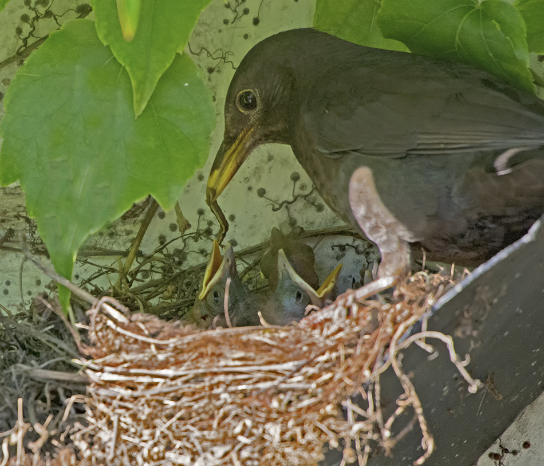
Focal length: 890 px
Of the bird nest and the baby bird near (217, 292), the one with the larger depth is the baby bird.
